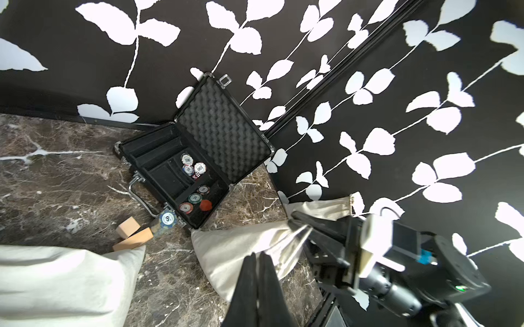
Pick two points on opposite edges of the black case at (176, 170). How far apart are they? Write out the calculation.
Actual size ≈ 36.0 cm
Edges: (138, 200), (247, 115)
Size in pixels = √((247 - 138)² + (200 - 115)²) = 138 px
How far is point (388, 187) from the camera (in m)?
0.686
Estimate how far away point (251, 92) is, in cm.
70.1
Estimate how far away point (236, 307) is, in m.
0.061
